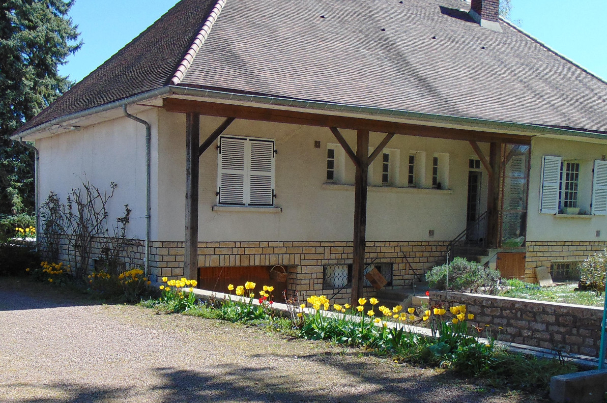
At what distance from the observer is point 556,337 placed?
8.49 meters

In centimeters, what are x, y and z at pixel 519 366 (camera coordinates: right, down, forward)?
(183, 140, 574)

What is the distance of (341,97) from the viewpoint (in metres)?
11.0

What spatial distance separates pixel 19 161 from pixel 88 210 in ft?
32.8

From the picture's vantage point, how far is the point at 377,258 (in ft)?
44.9

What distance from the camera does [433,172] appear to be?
14875 mm

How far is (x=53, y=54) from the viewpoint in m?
23.0

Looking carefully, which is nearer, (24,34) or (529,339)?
(529,339)

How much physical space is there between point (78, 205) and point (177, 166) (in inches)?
137

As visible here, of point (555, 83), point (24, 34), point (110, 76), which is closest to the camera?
point (110, 76)

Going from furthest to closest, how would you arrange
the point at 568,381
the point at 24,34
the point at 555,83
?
the point at 24,34 → the point at 555,83 → the point at 568,381

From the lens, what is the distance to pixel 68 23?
24.4 meters

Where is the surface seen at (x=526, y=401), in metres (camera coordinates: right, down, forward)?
(1.72, 1.54, 5.23)

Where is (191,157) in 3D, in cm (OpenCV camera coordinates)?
(-171, -67, 1024)

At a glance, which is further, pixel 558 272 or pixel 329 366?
pixel 558 272

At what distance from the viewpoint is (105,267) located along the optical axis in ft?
38.4

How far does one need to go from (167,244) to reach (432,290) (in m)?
5.06

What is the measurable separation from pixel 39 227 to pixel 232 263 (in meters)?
5.97

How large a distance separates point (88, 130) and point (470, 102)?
7598mm

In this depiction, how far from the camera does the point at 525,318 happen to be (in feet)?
28.9

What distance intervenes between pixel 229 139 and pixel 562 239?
27.2 feet

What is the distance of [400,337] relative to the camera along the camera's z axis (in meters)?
6.80

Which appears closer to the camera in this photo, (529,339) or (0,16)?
(529,339)
